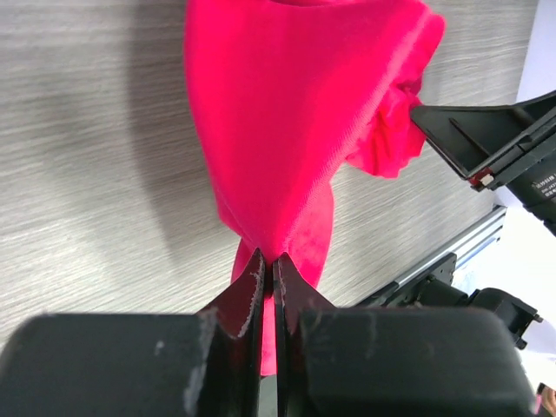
### Work out which of point (501, 78) and point (500, 175) is closer to the camera.
It's point (500, 175).

### Which object, point (534, 263) or point (23, 229), has more distance to the camera?
Point (534, 263) is the farther one.

### Guess how far point (83, 55) is from the lens. Answer in m. Roughly is fine.
I'd estimate 0.19 meters.

### Check whether the distance from the camera to point (42, 142) exceeds 0.3 meters. Write 1 for yes and 0 for no.
0

### Guess how far point (62, 301) is from the lens. Answer in m. Roughly is fine.
Around 0.22 meters.

